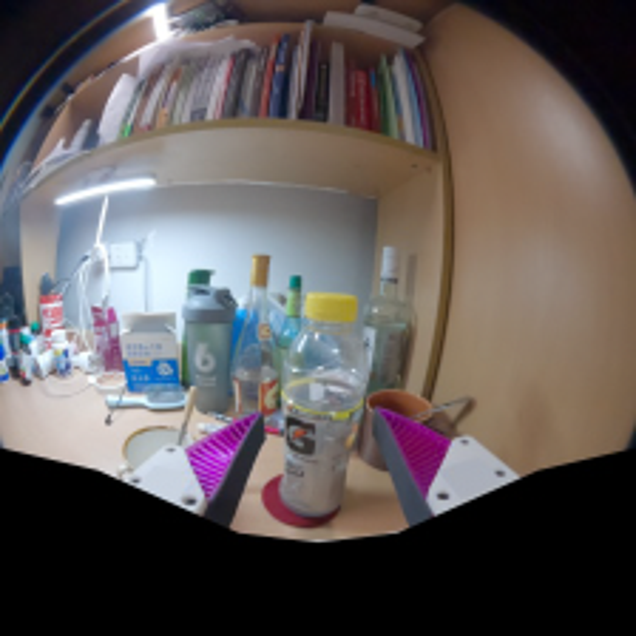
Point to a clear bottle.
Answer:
(390, 319)

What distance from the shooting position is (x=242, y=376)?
38.1 cm

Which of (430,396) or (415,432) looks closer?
(415,432)

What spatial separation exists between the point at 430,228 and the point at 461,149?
0.524 feet

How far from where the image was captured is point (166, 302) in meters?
0.63

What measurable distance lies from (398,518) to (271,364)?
0.31m

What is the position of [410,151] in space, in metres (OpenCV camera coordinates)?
(0.140, -0.254, 0.300)

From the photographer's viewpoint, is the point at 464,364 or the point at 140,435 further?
the point at 464,364

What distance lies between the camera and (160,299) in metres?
0.62

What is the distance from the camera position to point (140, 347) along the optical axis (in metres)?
0.39

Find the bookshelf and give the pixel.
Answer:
[271,80]

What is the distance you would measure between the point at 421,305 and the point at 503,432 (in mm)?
248

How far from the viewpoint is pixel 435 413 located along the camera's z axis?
0.35m

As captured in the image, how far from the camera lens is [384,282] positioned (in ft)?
1.36

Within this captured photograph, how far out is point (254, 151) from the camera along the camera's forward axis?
0.34 meters

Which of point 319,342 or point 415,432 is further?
point 319,342

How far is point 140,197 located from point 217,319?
22.31 inches

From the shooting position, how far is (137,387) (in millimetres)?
394

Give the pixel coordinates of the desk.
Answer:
(58, 427)

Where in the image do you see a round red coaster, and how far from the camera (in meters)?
[293, 512], 0.205 meters

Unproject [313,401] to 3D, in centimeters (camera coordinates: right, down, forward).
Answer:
(-0.4, 5.7, 16.0)
